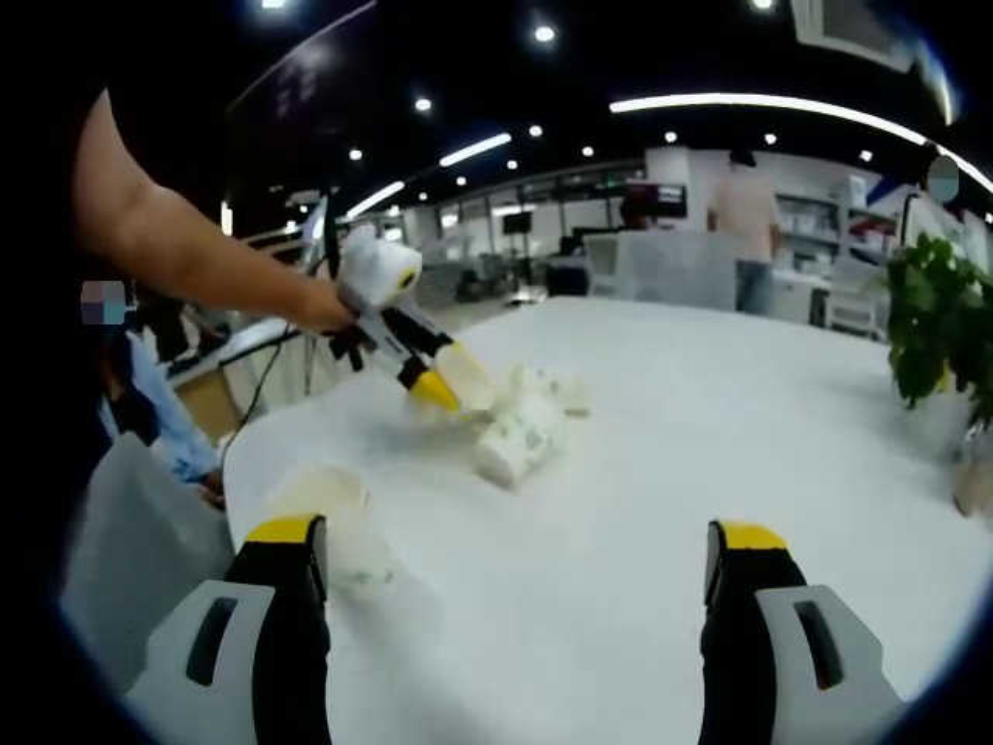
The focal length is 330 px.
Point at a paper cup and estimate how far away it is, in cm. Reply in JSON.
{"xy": [525, 433], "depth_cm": 32.3}
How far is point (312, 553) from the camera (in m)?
0.072
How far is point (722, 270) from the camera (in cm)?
88.3
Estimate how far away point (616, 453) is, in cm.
34.3
